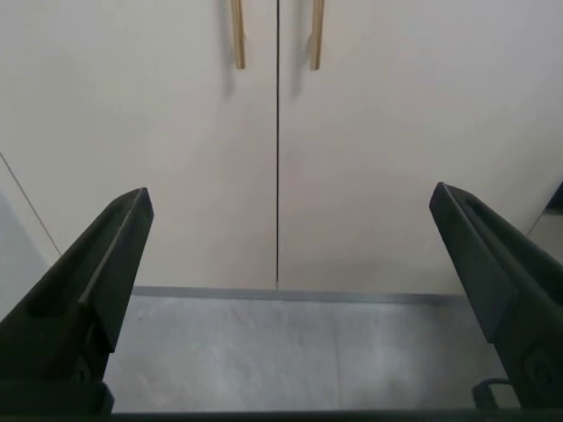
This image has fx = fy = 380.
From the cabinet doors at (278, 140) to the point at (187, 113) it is one hundred twenty-eight millimetres.
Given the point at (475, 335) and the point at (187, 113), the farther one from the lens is the point at (475, 335).
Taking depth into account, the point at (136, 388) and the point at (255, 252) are three hundred seventy-five millimetres apart.
